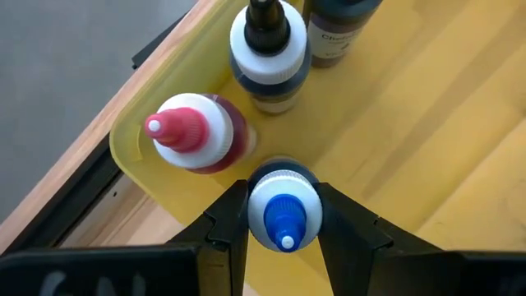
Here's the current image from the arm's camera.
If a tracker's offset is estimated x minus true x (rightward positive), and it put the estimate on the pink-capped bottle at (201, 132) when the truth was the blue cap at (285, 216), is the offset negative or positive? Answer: Negative
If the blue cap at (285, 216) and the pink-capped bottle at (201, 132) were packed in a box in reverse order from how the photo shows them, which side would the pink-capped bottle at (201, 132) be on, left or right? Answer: Right
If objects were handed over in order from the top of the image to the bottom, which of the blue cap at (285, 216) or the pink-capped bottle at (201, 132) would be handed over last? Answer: The blue cap
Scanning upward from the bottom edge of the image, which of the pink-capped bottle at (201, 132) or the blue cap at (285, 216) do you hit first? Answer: The blue cap
